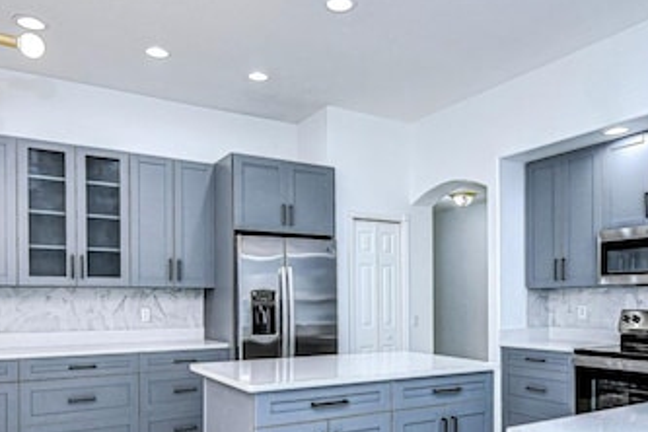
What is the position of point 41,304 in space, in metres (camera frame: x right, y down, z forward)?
(-2.20, 0.71, 4.59)

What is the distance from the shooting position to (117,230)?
469cm

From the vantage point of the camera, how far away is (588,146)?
172 inches

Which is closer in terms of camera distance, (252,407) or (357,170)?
(252,407)

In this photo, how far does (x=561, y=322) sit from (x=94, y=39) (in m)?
4.14

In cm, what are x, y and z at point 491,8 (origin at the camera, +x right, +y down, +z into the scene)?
(99, -121, 357)

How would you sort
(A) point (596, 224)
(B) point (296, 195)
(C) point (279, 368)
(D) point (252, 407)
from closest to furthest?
(D) point (252, 407), (C) point (279, 368), (A) point (596, 224), (B) point (296, 195)

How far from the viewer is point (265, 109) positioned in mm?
5512

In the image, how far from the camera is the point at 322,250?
502 cm

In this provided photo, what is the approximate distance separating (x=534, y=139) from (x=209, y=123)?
112 inches

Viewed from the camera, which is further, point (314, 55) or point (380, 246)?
point (380, 246)

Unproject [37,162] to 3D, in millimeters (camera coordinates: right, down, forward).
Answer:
(-2114, -378, 4464)

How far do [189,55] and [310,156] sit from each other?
1664 millimetres

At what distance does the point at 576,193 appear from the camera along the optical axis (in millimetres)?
4413

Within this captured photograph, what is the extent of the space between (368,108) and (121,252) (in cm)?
248

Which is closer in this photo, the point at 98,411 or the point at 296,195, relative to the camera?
the point at 98,411

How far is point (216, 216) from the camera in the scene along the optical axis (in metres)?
5.06

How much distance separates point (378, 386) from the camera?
260 centimetres

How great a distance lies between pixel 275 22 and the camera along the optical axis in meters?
3.79

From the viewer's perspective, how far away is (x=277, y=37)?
4004mm

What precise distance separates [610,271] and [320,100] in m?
2.74

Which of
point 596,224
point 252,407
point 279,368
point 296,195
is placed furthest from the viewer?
point 296,195

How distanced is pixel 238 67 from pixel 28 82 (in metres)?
1.65
